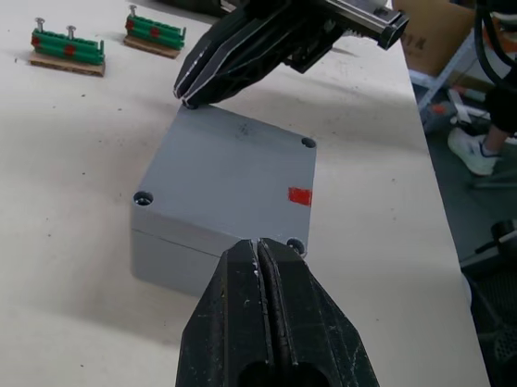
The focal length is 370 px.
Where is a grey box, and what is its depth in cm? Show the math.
Pixel: (227, 180)
Opposite edges: (142, 182), (307, 232)
Size in the image = √((307 - 142)² + (232 - 182)²) = 172 px
Actual size ≈ 6.8 cm
Depth = focal length × actual size / size in the image = 370 × 6.8 / 172 = 14.6 cm
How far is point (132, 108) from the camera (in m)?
0.25
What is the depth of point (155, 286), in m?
0.18
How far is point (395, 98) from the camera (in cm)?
34.6
